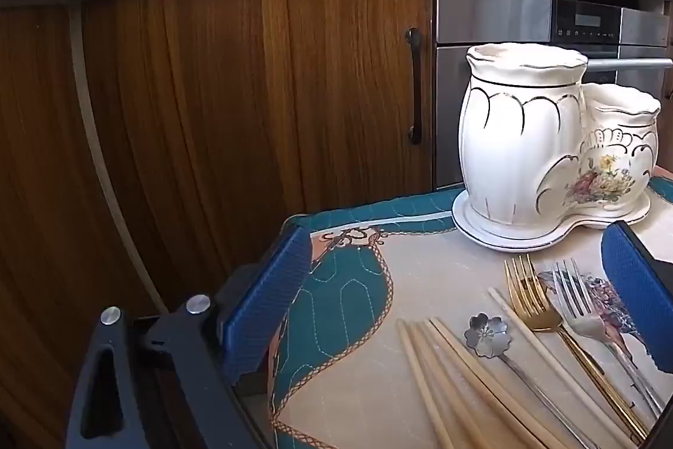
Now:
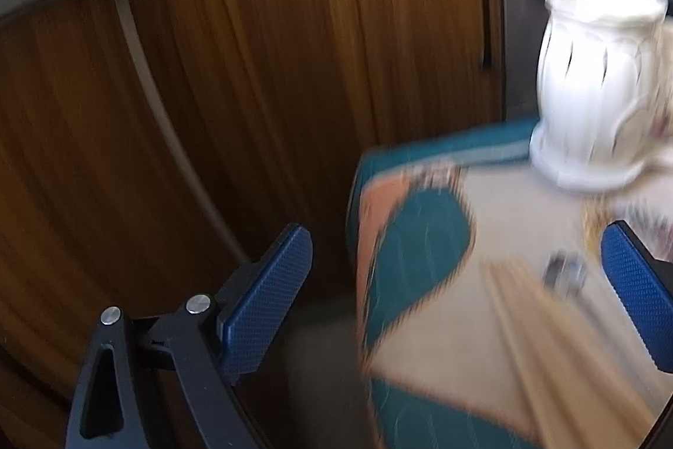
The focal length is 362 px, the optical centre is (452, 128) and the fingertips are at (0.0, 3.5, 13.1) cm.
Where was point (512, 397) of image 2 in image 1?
out of view
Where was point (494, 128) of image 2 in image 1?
[419, 196]
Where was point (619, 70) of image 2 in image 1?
[538, 126]
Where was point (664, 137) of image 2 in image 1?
[591, 195]
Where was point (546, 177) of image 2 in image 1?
[468, 237]
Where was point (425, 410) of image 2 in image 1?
out of view
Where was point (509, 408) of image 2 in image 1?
out of view
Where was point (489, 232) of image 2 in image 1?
[407, 293]
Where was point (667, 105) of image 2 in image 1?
[592, 163]
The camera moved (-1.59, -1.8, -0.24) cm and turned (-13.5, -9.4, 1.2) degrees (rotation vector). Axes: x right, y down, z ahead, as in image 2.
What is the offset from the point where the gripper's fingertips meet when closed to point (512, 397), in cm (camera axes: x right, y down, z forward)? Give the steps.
Same point in image 1: out of view, so can't triangulate
Depth ≈ 15.1 cm
Right of the camera ≈ 3.1 cm
Down from the camera ≈ 14.3 cm
Offset = (right, down, depth) - fingertips = (3.1, 14.3, 15.1) - (0.0, 3.5, 13.1) = (3.1, 10.8, 2.0) cm
Would the fingertips close on that exact spot? no
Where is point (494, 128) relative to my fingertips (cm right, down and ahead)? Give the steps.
Same point in image 1: (419, 196)
Lens distortion: small
Without the rotation = (419, 196) rotated by (13.5, 9.4, -1.2) degrees = (479, 110)
Shift in y = 110 - 128 = -18 px
Pixels from centre = 110 - 128 = -18 px
Depth = (focal length · move down - pixels from centre · move ahead) / shift = (362 · (-1.8) - (-18) · (-0.24)) / (-18) = (-651.6 - 4.32) / (-18) = -655.92 / (-18) = 36.4 cm
Right of the camera = (x - centre x) · depth / focal length = (494 - 452) · 36.4 / 362 = 4.2 cm
Down from the camera = (y - centre y) · depth / focal length = (128 - 128) · 36.4 / 362 = 0.0 cm
Offset = (right, down, depth) - fingertips = (4.2, 0.0, 36.4) - (0.0, 3.5, 13.1) = (4.2, -3.5, 23.3) cm
Would the fingertips close on that exact spot? no
